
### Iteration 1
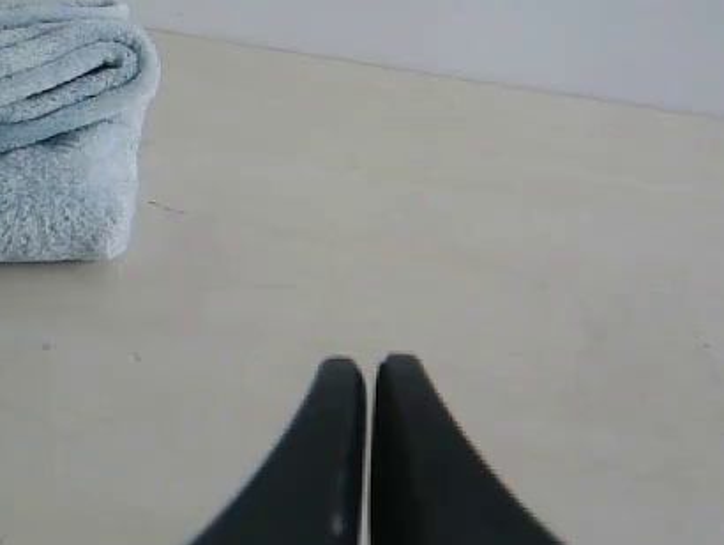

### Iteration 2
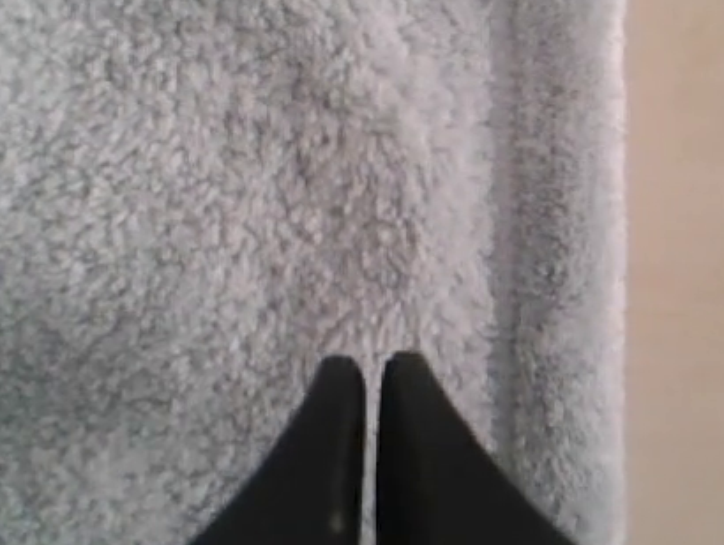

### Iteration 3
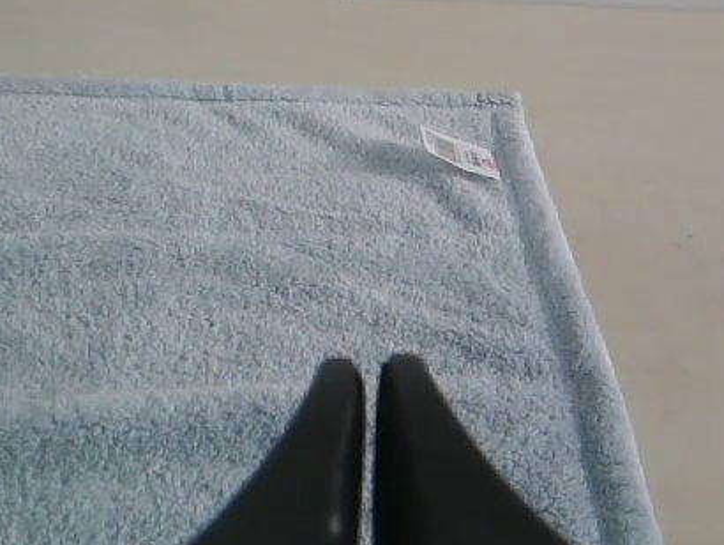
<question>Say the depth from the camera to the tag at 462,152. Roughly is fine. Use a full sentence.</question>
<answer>In camera coordinates, the tag at 462,152 has a depth of 480 mm.</answer>
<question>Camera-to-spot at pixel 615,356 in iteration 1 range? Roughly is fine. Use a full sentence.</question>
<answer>The spot at pixel 615,356 in iteration 1 lies at roughly 423 mm from the camera.</answer>
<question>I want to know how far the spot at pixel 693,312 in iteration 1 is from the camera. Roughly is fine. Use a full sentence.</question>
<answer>The z-distance from the camera to the spot at pixel 693,312 in iteration 1 is 461 mm.</answer>
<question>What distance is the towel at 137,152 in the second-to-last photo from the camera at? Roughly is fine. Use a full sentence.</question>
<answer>The towel at 137,152 in the second-to-last photo lies at roughly 138 mm from the camera.</answer>
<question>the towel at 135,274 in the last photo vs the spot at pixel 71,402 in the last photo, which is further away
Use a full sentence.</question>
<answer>Looking at the towel at 135,274 in the last photo and the spot at pixel 71,402 in the last photo, the one further back is the towel at 135,274 in the last photo.</answer>
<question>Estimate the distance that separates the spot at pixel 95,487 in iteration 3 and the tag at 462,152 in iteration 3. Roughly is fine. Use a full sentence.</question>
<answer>The 3D distance between the spot at pixel 95,487 in iteration 3 and the tag at 462,152 in iteration 3 comes to 265 mm.</answer>
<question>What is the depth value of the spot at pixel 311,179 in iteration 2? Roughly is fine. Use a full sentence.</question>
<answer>Along the camera's viewing axis, the spot at pixel 311,179 in iteration 2 is 139 mm out.</answer>
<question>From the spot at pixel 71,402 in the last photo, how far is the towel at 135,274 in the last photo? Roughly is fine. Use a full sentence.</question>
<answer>The direct distance between the spot at pixel 71,402 in the last photo and the towel at 135,274 in the last photo works out to 73 mm.</answer>
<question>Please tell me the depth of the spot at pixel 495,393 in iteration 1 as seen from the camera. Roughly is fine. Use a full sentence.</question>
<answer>The spot at pixel 495,393 in iteration 1 is at a depth of 390 mm.</answer>
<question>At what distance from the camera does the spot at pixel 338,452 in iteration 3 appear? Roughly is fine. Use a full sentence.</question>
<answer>Looking through the camera, the spot at pixel 338,452 in iteration 3 is about 91 mm away.</answer>
